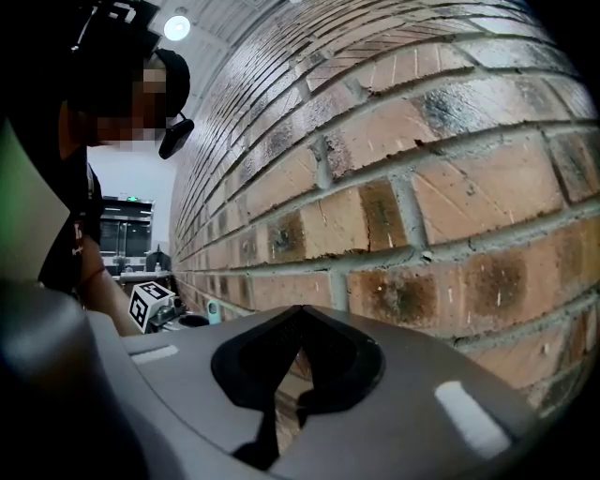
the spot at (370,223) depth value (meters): 0.085
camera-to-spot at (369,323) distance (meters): 0.076
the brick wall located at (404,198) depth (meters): 0.073
